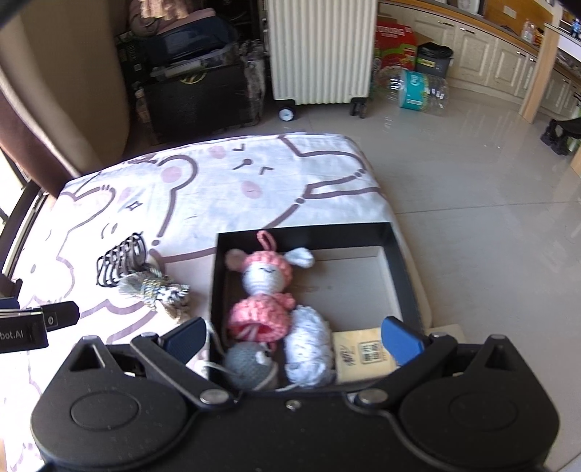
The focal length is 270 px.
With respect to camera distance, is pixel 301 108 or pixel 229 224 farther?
pixel 301 108

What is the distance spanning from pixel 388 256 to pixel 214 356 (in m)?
0.218

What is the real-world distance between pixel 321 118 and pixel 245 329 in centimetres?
85.6

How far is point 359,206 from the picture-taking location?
40.0cm

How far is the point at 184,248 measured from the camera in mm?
363

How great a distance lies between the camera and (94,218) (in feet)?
1.387

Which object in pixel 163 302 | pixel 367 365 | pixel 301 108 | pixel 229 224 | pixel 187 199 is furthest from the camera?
pixel 301 108

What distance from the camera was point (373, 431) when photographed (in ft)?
0.138

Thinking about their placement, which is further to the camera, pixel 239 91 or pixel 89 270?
pixel 239 91

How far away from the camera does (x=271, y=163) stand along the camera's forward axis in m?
0.474

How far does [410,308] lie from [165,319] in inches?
11.06

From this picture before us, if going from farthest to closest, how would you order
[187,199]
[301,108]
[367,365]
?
[301,108], [187,199], [367,365]

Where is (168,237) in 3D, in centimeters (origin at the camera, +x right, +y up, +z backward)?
(-18.2, 0.0, -37.8)

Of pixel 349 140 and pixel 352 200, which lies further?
pixel 349 140

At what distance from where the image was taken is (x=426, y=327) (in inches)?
11.44

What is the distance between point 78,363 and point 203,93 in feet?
2.845

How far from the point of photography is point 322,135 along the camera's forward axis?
0.518 m

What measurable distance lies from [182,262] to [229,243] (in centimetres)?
9.7

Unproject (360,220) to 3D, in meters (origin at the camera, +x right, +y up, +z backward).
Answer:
(0.102, 0.023, -0.385)

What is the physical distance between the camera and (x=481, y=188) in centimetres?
68.1

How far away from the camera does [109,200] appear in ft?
1.482

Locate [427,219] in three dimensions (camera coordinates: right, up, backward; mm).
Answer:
(337, 45, -609)

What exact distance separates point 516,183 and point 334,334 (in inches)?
36.87
